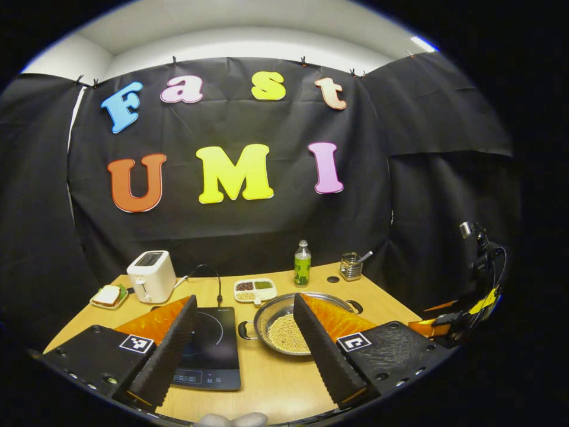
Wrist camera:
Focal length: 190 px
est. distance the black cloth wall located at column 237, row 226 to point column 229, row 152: 0.389m
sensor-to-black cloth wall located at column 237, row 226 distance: 0.831m
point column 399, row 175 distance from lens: 0.885m
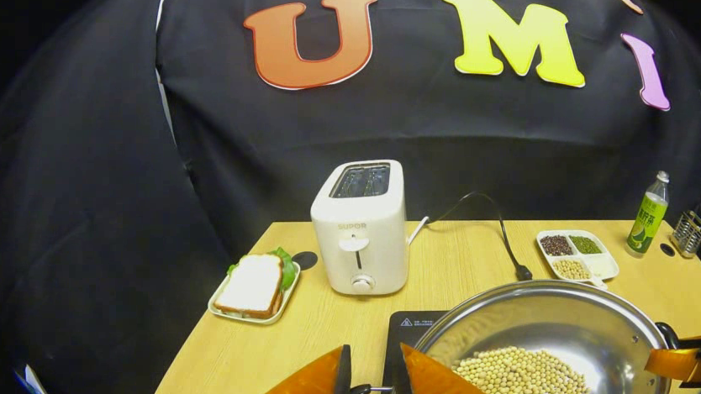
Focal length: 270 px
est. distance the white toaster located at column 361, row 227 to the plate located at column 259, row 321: 0.204m
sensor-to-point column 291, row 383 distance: 0.089m
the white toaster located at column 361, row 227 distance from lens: 0.317m
